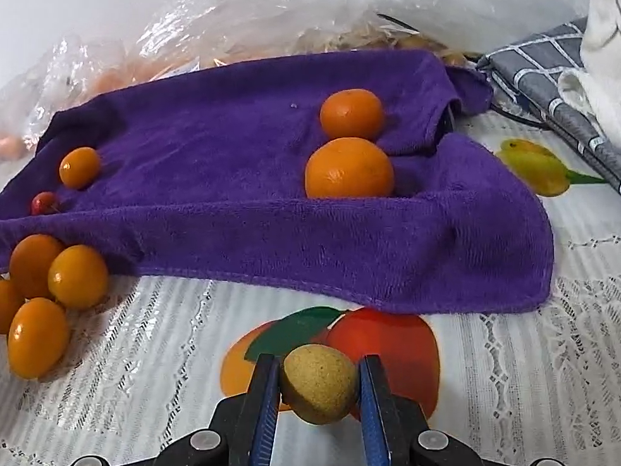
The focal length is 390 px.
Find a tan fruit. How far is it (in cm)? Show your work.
Position in the image: (317, 384)
Endpoints: (319, 344), (319, 425)
Size in the image = 425 - 344 = 81 px
Real size ~ 2.4 cm
Distance from the camera = focal length * real size / size in the image = 390 * 2.4 / 81 = 11.6 cm
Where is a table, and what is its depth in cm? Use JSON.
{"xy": [595, 342], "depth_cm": 12.4}
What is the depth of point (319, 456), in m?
0.118
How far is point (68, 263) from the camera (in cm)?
16.5
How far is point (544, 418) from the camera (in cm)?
11.1
